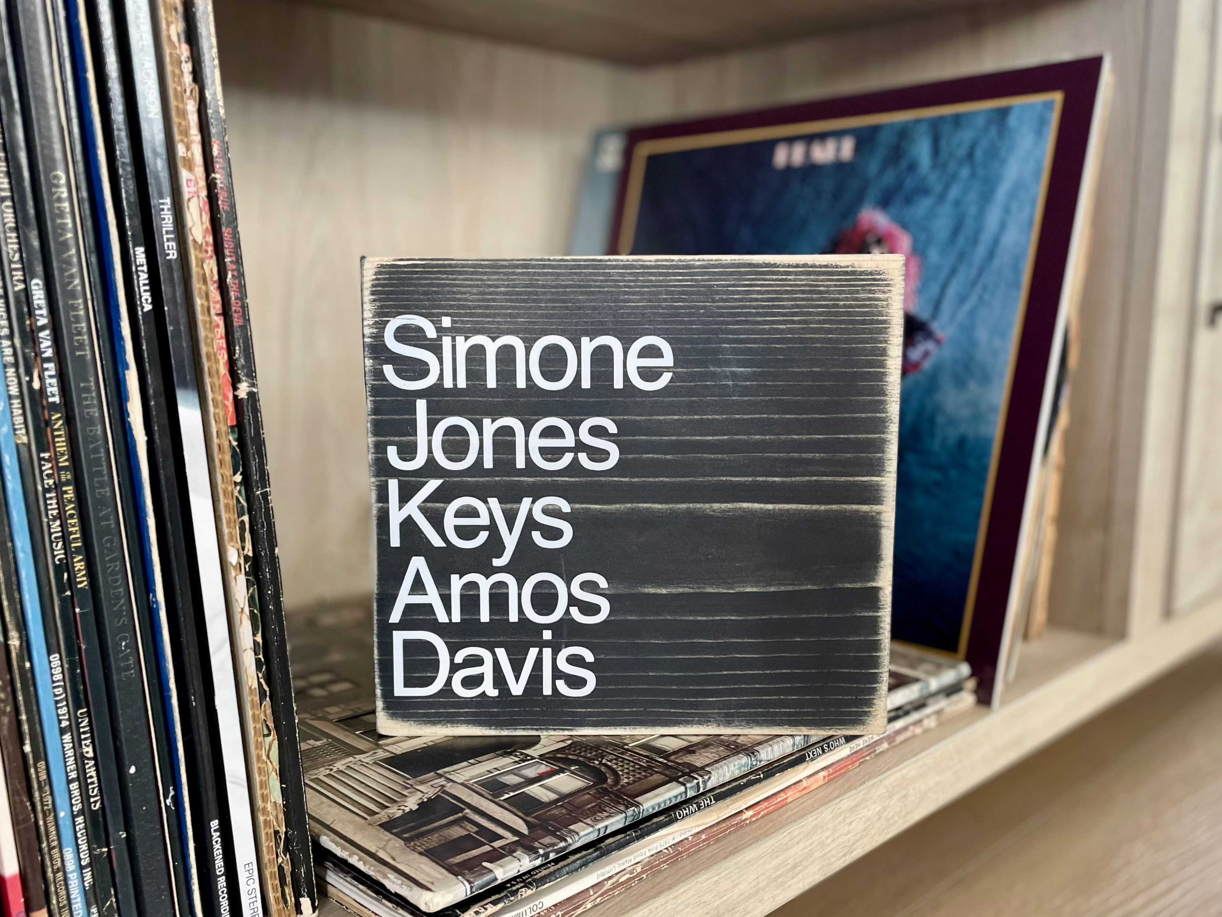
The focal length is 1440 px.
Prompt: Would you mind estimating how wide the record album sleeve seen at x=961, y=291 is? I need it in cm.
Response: around 30 centimeters

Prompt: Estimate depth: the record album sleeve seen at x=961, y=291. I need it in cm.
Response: around 72 centimeters

